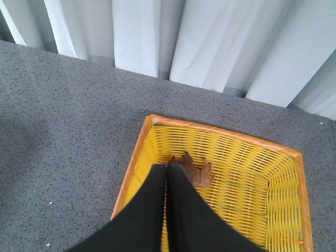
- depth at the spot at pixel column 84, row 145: 49 cm
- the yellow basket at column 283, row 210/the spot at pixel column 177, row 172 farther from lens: the yellow basket at column 283, row 210
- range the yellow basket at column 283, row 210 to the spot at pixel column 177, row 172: 40 cm
